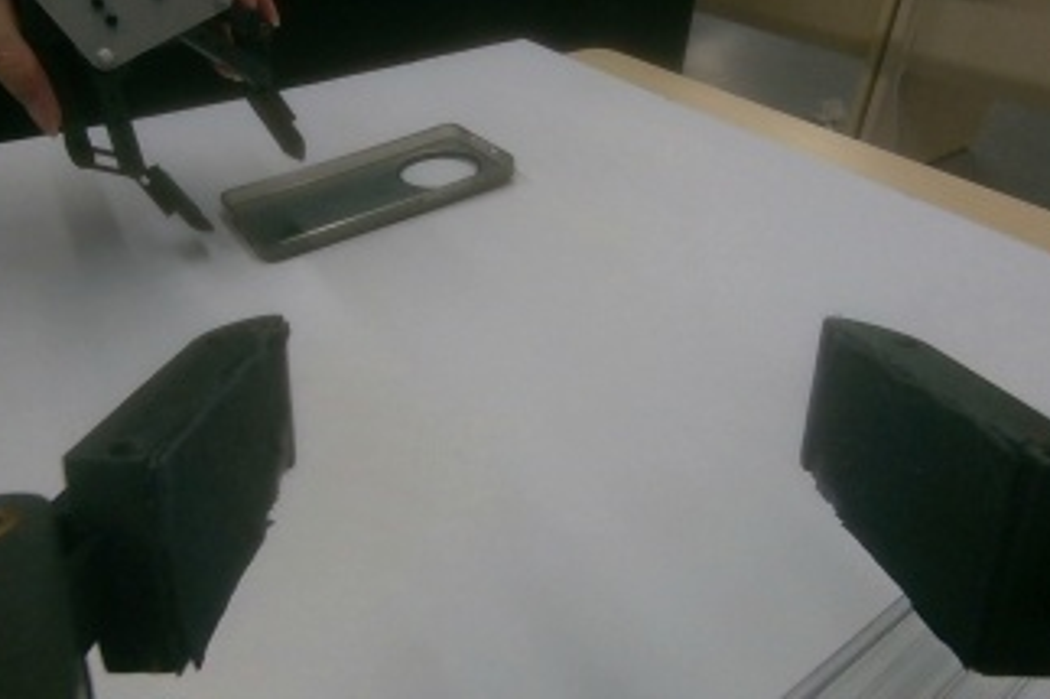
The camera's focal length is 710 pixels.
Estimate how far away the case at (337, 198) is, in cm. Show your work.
True size ~ 17.0 cm
Endpoints: (237, 229), (498, 150)
Size in the image = sqrt((498 - 237)**2 + (229 - 150)**2) = 273 px
Distance from the camera = focal length * true size / size in the image = 710 * 17.0 / 273 = 44.2 cm
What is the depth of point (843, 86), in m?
2.223
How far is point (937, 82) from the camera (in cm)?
156.8
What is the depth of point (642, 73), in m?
0.651
